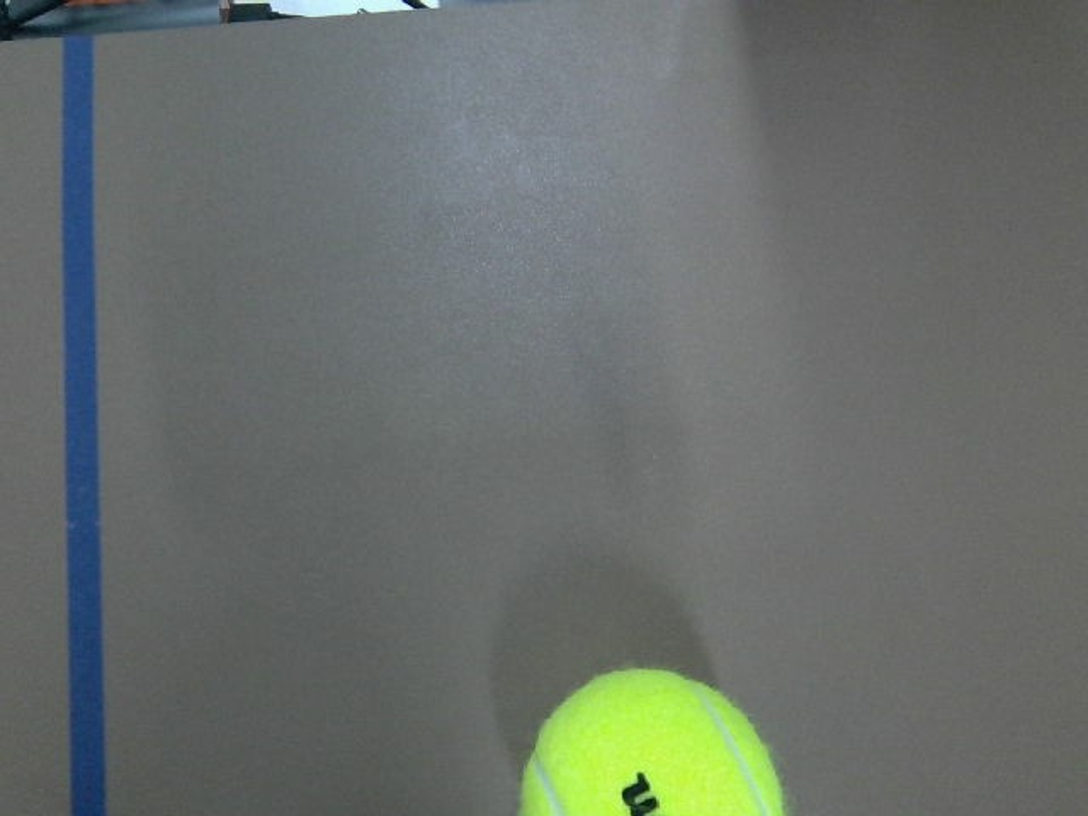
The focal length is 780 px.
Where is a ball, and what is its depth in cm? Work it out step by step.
Position in the image: (655, 752)
Edge pixels: (536, 742), (762, 742)
Size in the image = 762 - 536 = 226 px
Real size: about 5.9 cm
Distance from the camera = focal length * real size / size in the image = 780 * 5.9 / 226 = 20.4 cm
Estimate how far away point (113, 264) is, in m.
0.258
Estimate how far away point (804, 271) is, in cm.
27.4
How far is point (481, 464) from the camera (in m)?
0.256
